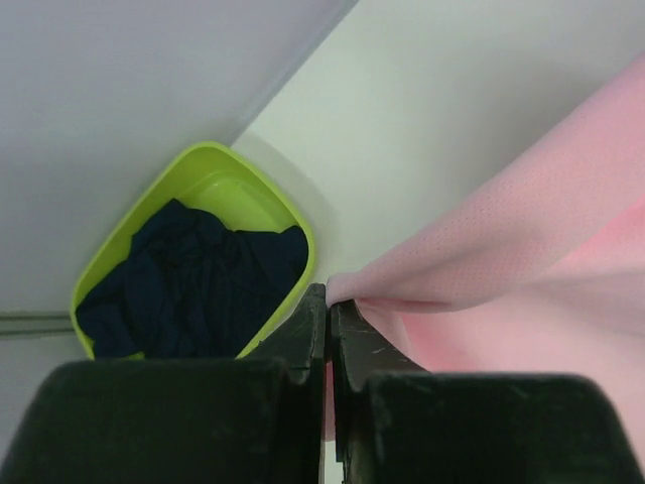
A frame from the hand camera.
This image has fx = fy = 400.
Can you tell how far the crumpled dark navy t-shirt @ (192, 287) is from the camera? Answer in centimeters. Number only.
59.3

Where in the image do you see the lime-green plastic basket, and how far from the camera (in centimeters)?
(217, 166), 59.9 cm

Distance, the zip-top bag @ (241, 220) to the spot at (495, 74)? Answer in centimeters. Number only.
no zip-top bag in this image

